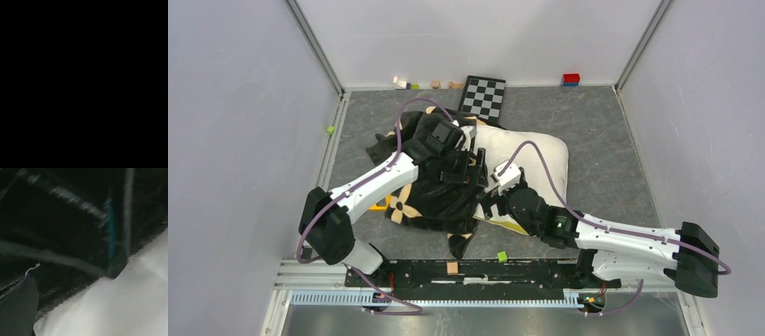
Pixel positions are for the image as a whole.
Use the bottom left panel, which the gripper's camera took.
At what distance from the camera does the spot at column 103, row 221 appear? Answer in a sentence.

The distance from the camera to the spot at column 103, row 221 is 5.2 inches.

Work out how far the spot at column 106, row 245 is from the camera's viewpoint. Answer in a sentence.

Looking through the camera, the spot at column 106, row 245 is about 5.5 inches away.

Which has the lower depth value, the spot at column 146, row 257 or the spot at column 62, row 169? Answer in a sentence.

Between the spot at column 62, row 169 and the spot at column 146, row 257, the nearer to the camera turns out to be the spot at column 62, row 169.

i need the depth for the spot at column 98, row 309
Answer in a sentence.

In this image, the depth of the spot at column 98, row 309 is roughly 8.9 inches.

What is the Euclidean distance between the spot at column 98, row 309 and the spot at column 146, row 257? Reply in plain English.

Straight-line distance, the spot at column 98, row 309 to the spot at column 146, row 257: 2.0 inches.

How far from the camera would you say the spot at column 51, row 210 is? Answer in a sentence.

The range from the camera to the spot at column 51, row 210 is 4.6 inches.

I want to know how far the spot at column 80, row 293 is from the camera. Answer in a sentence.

The picture puts the spot at column 80, row 293 at a depth of 9.0 inches.

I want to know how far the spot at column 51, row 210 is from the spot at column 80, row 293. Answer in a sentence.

Taking depth into account, the spot at column 51, row 210 and the spot at column 80, row 293 are 4.8 inches apart.

